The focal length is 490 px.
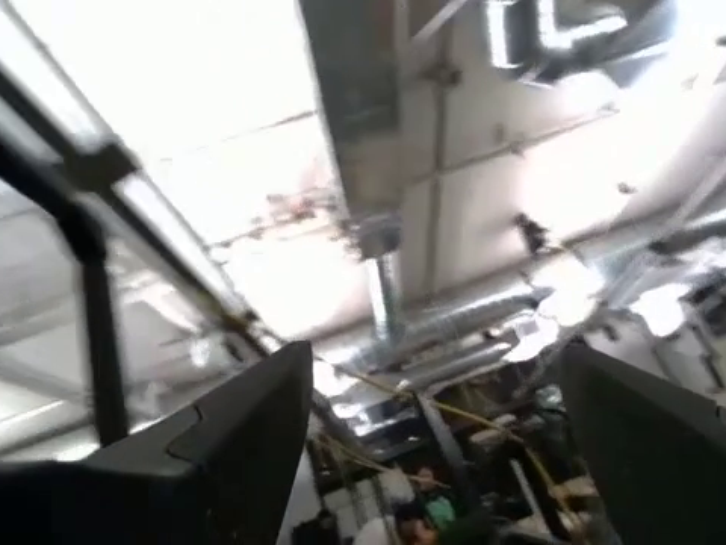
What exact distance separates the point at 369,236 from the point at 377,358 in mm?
2052

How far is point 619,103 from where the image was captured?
100.36 inches

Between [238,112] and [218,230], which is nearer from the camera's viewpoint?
[238,112]

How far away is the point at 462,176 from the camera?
9.207 feet

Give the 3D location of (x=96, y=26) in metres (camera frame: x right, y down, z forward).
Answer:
(-0.677, -0.625, 1.295)

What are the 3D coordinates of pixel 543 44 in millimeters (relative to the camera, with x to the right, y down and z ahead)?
(639, -804, 1713)

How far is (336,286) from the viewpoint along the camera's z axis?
3184 mm

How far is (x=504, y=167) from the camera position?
9.256 ft

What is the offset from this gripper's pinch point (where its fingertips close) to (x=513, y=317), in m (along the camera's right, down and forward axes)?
(1.406, 0.401, 4.500)

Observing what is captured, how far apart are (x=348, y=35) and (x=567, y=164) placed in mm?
1934

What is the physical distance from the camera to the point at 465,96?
221.3cm

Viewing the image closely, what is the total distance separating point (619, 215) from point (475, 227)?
1.273 m

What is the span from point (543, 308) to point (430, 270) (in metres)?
1.512

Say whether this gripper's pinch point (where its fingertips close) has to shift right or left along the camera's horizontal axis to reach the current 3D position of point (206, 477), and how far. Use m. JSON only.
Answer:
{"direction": "left", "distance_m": 0.036}

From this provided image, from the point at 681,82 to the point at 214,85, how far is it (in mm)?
2307

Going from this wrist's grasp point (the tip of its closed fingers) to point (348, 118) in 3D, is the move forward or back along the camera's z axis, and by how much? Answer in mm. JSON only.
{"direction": "forward", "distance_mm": 1754}

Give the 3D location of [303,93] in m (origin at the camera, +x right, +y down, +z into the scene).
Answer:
(-0.199, -0.605, 1.690)

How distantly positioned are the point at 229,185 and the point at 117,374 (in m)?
1.585

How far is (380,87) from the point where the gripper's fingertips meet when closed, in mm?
1787

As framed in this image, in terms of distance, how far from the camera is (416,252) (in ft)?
11.181

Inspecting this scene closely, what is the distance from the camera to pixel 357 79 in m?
1.691

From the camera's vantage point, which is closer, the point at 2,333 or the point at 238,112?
the point at 238,112

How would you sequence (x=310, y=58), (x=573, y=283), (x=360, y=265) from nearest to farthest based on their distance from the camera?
(x=310, y=58), (x=360, y=265), (x=573, y=283)

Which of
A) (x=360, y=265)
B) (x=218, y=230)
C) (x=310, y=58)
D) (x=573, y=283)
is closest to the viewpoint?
(x=310, y=58)

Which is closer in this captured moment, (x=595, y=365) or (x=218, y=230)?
(x=595, y=365)

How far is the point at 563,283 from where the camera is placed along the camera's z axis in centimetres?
434.2

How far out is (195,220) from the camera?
223.9 cm
